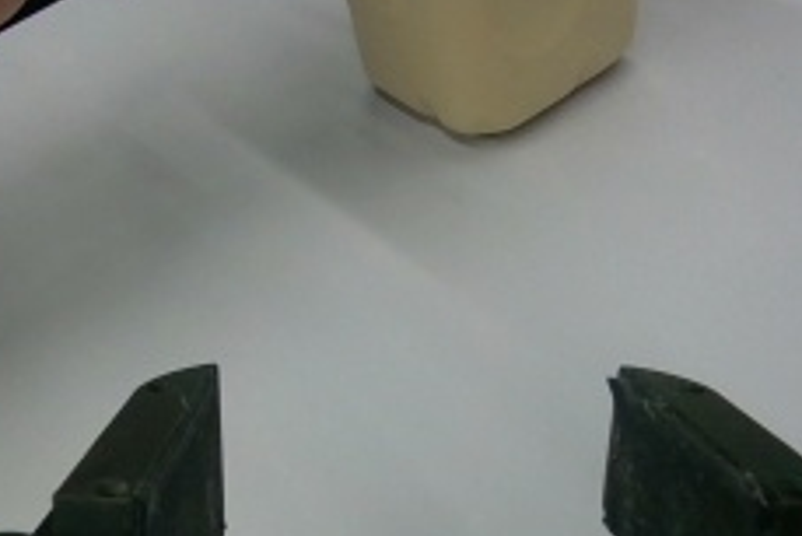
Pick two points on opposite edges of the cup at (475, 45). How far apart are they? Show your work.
True span: about 9.3 cm
Edges: (358, 45), (628, 45)
Span in pixels = 628 - 358 = 270 px
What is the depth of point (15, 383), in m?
0.245
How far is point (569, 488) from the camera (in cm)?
17.6
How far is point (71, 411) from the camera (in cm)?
23.0
